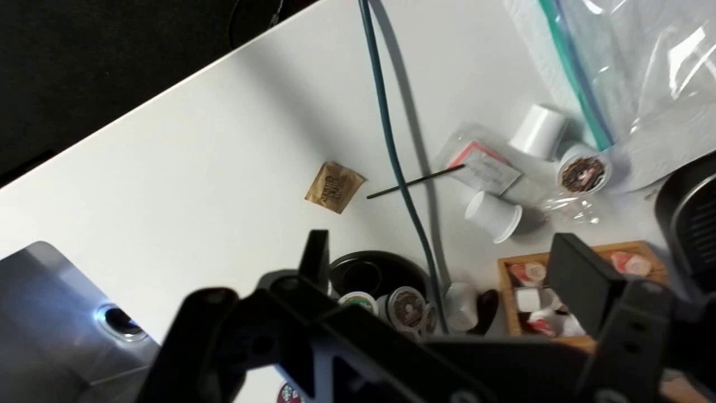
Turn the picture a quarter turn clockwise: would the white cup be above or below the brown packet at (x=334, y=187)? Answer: Below.
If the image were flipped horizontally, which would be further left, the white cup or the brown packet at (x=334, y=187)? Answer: The white cup.
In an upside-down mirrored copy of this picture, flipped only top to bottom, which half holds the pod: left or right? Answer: Right.
